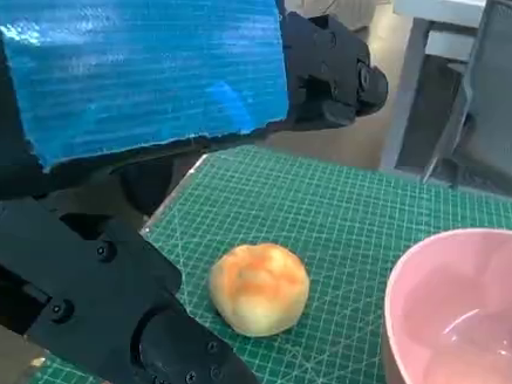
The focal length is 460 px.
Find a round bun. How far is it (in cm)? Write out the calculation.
Pixel: (260, 280)
Edges: (210, 290), (308, 290)
Size in the image = 308 - 210 = 98 px
Actual size ≈ 7.5 cm
Depth = focal length × actual size / size in the image = 460 × 7.5 / 98 = 35.2 cm
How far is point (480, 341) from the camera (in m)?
0.356
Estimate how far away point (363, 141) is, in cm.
200.7
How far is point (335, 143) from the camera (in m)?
1.966
